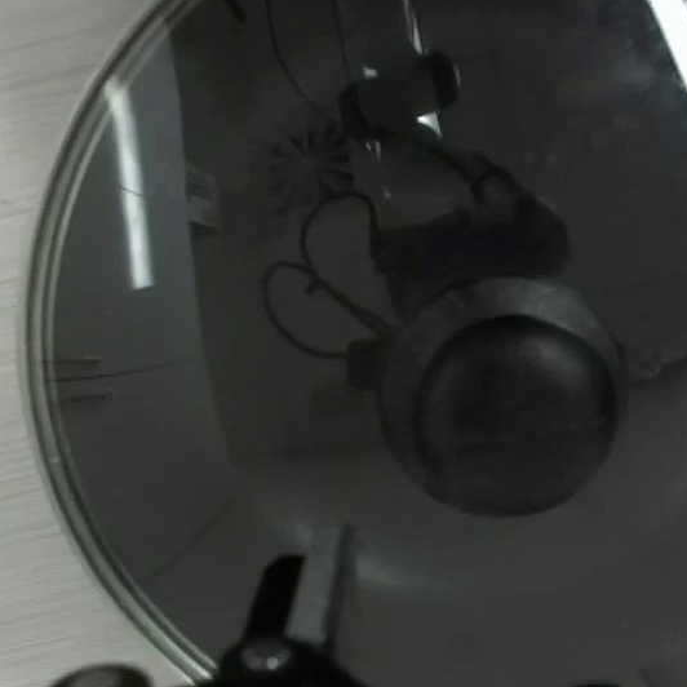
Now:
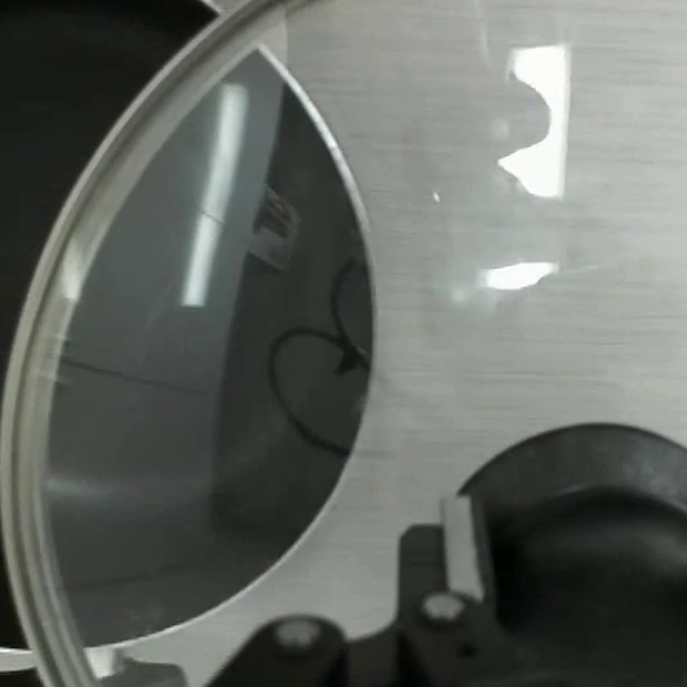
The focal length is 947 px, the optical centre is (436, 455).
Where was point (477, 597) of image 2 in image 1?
on the gripper
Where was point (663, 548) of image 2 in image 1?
moved
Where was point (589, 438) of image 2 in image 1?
moved
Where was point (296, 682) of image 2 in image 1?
on the gripper
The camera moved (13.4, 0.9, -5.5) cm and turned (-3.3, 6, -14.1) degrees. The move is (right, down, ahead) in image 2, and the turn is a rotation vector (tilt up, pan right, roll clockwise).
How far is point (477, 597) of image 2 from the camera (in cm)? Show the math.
Match in image 1: it moves with the camera, so can't triangulate
Depth by eye ≈ 12.9 cm
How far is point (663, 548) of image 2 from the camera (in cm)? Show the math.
Match in image 1: it moved, so can't triangulate
Depth by eye ≈ 15.5 cm
